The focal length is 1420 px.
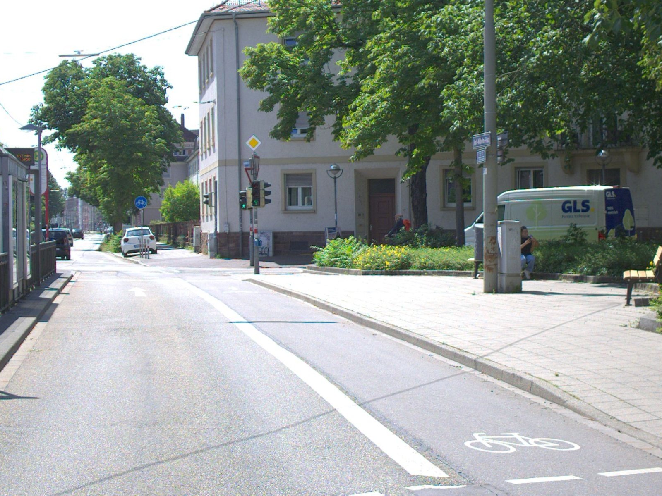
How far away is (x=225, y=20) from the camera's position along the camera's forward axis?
6019 centimetres

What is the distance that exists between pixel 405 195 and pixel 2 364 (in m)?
44.9

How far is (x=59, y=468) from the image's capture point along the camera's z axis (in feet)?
30.0

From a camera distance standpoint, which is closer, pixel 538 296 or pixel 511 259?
pixel 538 296

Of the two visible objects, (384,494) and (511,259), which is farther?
(511,259)

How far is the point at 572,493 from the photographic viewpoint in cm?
850

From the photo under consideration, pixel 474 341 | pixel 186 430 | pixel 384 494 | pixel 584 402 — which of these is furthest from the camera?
pixel 474 341

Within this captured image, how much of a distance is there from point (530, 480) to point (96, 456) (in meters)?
2.92

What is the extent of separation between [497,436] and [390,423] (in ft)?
3.35

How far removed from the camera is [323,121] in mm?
53552

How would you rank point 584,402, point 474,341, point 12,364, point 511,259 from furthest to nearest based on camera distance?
point 511,259 > point 474,341 > point 12,364 > point 584,402

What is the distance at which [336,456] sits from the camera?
32.3ft

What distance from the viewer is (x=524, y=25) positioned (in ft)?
102

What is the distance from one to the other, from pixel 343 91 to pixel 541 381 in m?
38.4

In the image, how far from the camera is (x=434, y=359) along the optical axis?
16152 mm

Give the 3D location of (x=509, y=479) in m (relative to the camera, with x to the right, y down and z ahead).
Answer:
(1.12, 1.45, 8.93)

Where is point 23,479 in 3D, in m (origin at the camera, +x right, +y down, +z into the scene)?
(-1.88, 1.41, 8.66)

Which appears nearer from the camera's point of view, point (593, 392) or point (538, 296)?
point (593, 392)

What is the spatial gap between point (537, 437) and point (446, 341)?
685cm

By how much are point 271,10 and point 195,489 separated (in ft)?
170

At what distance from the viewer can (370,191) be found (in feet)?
192

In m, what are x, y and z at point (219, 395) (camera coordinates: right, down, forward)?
(-1.00, 1.33, 12.78)

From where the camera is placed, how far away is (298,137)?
5924cm
